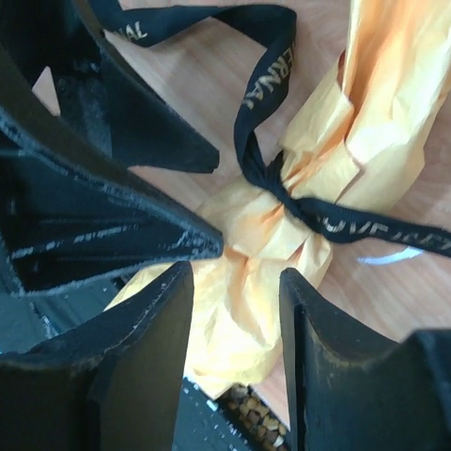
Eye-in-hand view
Is the gripper positioned left of the paper at (419, 42)?
=> Yes
Would the fingertips end up beyond the paper at (419, 42) if the gripper moved forward exactly 100 millimeters?
=> Yes
